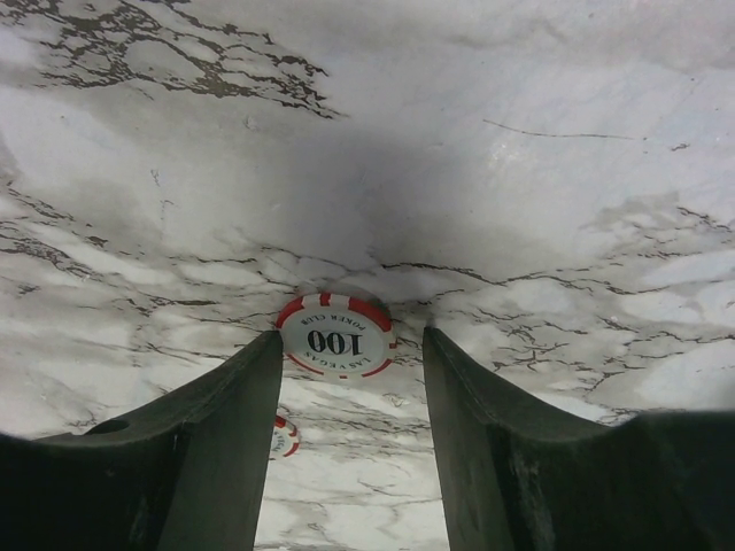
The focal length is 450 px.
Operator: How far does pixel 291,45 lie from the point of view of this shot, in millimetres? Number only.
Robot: 91
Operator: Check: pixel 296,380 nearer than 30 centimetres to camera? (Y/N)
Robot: Y.
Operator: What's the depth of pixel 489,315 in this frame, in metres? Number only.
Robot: 0.144
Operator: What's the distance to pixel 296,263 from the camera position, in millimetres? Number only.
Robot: 130
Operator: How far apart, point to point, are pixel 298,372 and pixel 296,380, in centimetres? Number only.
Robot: 0.5
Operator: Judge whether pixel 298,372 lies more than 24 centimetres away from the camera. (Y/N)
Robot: N.
